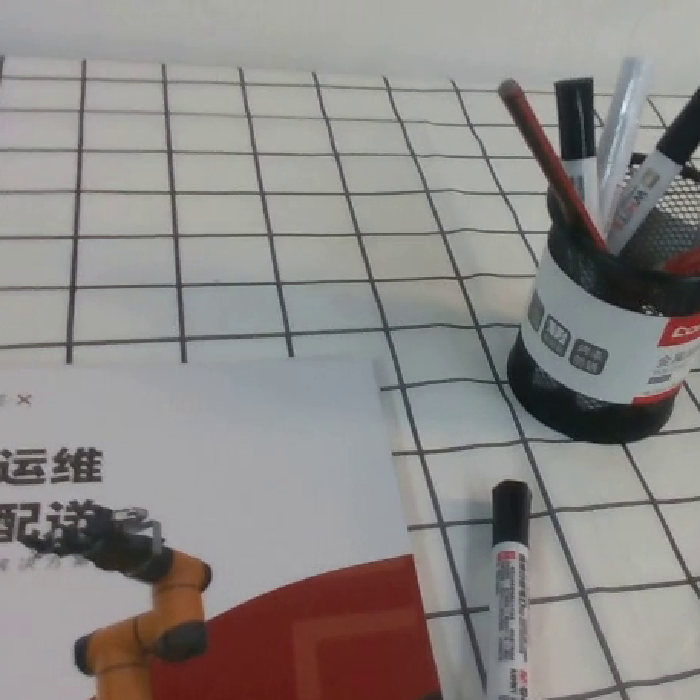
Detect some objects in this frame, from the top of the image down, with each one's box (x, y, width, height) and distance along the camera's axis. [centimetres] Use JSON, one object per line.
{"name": "clear plastic pen", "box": [597, 57, 56, 180], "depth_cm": 38.1}
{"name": "red pen", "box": [498, 78, 109, 173], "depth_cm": 31.6}

